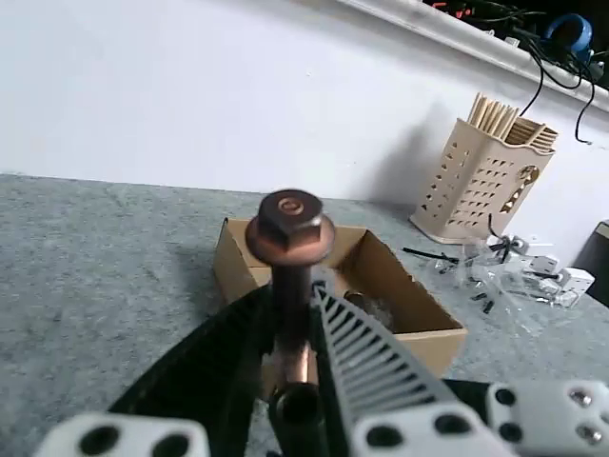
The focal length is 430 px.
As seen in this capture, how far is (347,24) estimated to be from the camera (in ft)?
1.59

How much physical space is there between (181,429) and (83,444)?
0.01 metres

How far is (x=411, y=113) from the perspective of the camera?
60.2 cm

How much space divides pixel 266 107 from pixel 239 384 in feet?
1.43

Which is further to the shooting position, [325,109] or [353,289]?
[325,109]

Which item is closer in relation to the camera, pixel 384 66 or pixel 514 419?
pixel 514 419

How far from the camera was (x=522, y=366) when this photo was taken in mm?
393

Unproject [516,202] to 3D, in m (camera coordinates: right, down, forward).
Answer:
(0.304, -0.038, 0.618)

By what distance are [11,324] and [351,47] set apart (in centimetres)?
43.1

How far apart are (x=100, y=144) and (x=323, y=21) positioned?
0.879 ft

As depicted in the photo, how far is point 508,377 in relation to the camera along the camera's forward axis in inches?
14.54

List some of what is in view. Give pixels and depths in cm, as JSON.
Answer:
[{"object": "copper-coloured bolt", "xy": [290, 232], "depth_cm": 9.2}]

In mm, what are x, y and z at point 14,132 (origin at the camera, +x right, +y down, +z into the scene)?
(-260, -86, 387)

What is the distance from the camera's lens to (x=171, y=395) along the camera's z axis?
8.7 centimetres

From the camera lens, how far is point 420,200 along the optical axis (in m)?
0.62

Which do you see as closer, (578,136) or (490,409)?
(490,409)

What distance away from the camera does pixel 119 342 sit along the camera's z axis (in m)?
0.27

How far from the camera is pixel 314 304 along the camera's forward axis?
0.11m
